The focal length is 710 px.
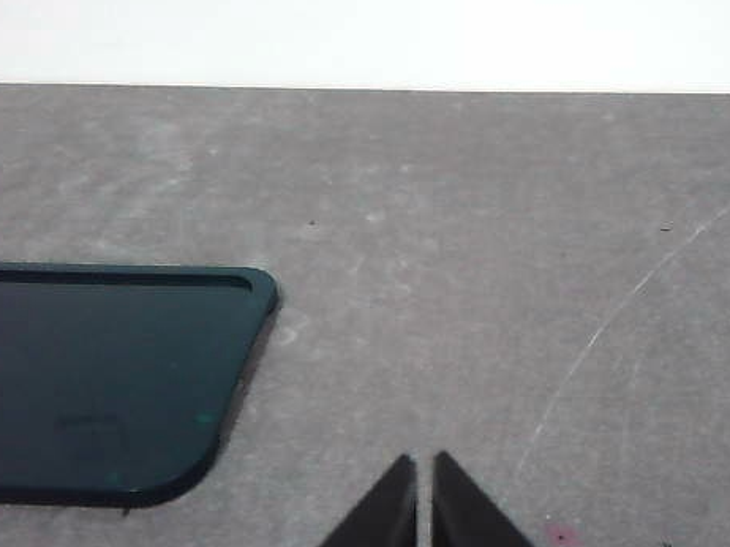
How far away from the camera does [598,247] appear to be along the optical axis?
0.424 metres

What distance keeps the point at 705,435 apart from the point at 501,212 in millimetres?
220

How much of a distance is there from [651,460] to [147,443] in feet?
0.659

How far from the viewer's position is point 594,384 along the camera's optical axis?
1.034ft

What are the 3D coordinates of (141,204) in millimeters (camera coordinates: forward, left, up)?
(493, 148, 45)

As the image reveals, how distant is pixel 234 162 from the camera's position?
556 millimetres

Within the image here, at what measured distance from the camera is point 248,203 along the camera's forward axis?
491 mm

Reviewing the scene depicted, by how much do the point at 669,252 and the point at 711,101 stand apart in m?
0.313

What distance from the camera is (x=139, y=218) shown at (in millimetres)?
476

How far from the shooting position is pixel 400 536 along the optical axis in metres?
0.092

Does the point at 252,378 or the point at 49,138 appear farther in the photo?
the point at 49,138

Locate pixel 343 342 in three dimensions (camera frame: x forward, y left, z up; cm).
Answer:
(35.1, 1.0, -3.4)

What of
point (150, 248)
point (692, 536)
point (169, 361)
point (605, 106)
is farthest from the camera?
point (605, 106)

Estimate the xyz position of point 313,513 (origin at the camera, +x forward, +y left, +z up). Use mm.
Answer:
(260, 19, -88)

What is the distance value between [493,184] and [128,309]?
0.264 m

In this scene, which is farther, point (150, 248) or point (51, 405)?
point (150, 248)

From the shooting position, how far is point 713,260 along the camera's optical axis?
0.405 metres

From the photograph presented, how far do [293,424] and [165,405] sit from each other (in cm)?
5.6

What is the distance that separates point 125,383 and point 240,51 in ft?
1.484

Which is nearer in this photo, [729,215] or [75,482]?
[75,482]

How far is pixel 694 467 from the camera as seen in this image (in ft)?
0.883

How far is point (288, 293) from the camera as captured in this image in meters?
0.391

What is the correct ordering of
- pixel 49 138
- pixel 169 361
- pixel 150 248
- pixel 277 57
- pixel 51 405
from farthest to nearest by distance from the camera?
pixel 277 57, pixel 49 138, pixel 150 248, pixel 169 361, pixel 51 405
